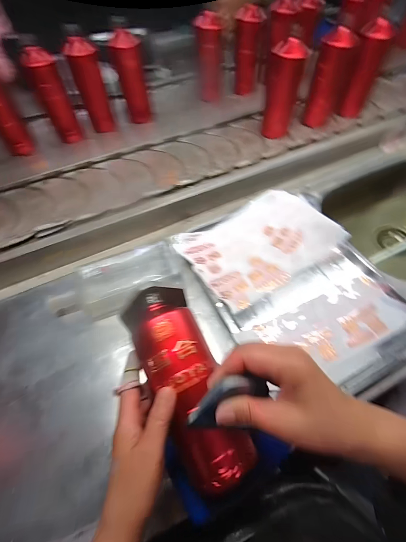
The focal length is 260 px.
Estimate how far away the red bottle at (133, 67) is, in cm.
67.2
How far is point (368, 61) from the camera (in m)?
0.602
